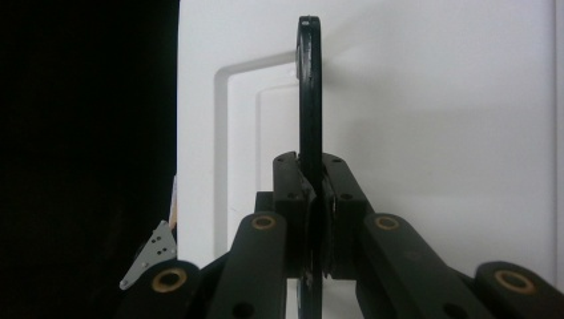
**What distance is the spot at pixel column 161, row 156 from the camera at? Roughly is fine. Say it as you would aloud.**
one hundred sixteen centimetres

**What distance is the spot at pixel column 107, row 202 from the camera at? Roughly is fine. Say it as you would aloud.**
one hundred three centimetres

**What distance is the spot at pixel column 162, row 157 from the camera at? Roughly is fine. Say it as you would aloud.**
one hundred sixteen centimetres

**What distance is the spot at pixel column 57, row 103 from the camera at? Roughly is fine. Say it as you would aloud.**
eighty-nine centimetres

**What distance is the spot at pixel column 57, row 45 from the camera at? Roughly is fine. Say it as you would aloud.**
eighty-eight centimetres

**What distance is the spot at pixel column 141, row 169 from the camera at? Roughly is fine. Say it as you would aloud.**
one hundred ten centimetres

